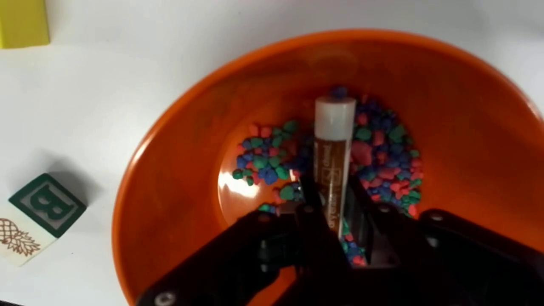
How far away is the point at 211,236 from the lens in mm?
183

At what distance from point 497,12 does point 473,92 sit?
7.7cm

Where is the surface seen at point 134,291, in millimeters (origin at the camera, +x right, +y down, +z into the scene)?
(-59, 58, 133)

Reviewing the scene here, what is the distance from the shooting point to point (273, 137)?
169 mm

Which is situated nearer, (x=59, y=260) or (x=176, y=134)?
(x=176, y=134)

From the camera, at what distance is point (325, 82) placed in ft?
0.499

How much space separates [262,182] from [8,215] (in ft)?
0.414

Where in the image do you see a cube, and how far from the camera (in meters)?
(42, 211), 0.161 meters

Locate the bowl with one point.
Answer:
[161,183]

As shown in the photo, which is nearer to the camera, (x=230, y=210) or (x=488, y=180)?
(x=488, y=180)

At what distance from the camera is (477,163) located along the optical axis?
13.6 cm

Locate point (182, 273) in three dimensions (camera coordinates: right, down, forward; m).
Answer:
(-0.027, 0.034, 0.090)

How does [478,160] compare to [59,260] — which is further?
[59,260]

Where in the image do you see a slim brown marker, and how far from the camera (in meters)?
(330, 159), 0.146 meters

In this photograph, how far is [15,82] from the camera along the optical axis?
0.154 m

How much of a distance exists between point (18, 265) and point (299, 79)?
0.174m

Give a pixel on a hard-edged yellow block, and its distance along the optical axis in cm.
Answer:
(23, 21), 13.1 cm

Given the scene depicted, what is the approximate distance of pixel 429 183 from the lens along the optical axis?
0.171 metres

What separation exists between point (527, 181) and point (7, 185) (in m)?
0.254

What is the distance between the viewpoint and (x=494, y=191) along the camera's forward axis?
0.135 meters

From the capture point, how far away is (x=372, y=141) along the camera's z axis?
6.48 inches

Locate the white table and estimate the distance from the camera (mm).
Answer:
[110,85], 157 mm
